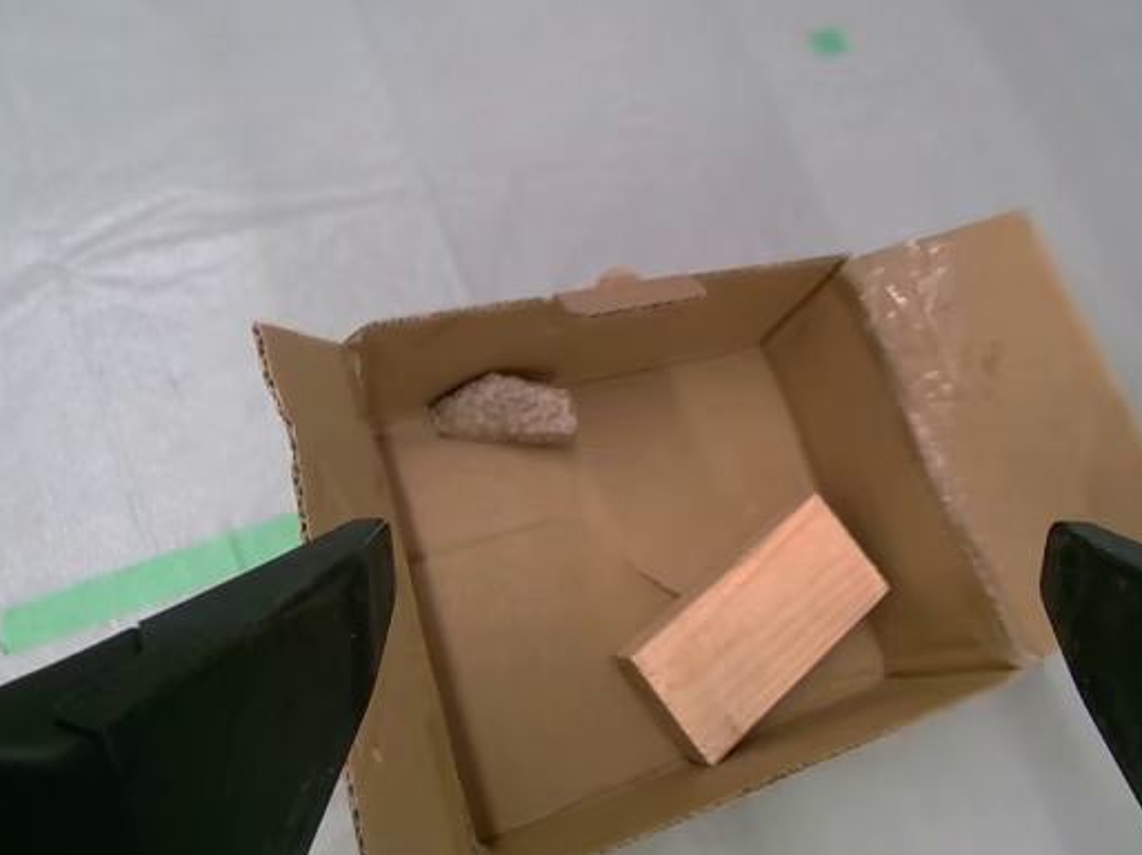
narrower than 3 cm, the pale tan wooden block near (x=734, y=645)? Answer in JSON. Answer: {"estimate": false}
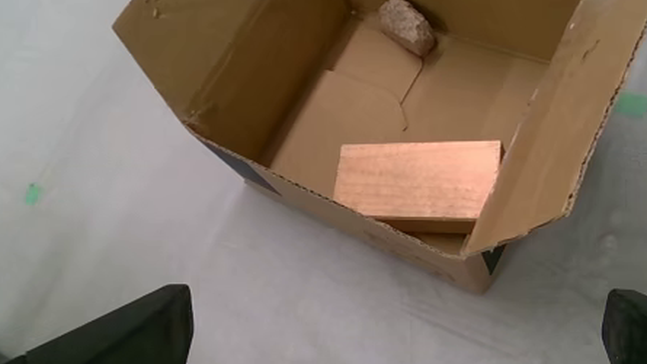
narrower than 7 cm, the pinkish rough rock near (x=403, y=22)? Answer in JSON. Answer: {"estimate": true}
